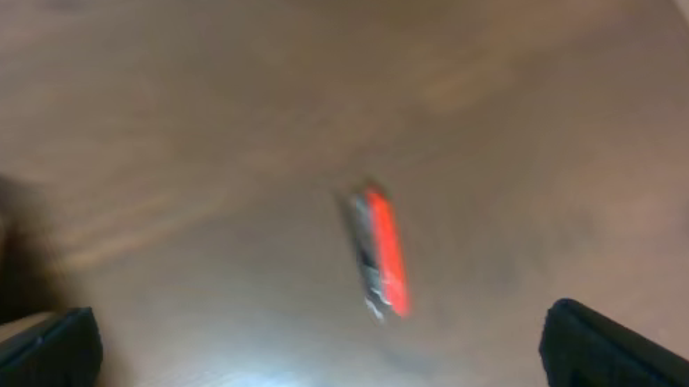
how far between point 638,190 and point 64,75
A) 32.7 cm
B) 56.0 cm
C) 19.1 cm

B) 56.0 cm

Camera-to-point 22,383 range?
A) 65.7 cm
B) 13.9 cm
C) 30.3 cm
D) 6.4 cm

D) 6.4 cm

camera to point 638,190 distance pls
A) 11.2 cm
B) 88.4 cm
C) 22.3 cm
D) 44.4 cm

D) 44.4 cm

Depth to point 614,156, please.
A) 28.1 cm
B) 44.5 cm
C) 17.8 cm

B) 44.5 cm

